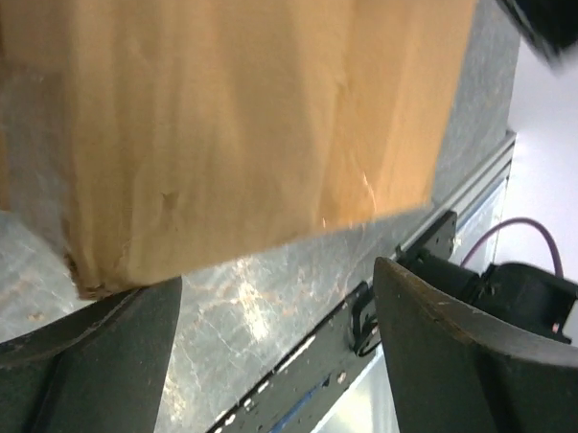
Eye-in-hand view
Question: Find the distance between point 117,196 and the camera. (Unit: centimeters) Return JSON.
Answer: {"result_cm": 10.6}

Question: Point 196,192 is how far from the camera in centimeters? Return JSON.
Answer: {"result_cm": 12.0}

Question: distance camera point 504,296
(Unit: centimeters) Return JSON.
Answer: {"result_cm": 36.6}

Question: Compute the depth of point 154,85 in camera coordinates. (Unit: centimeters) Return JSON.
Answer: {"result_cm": 10.4}

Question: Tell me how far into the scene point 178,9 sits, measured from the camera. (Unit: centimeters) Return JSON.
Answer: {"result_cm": 10.2}

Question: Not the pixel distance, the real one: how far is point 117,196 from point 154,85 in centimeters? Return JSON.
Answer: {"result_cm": 3.0}

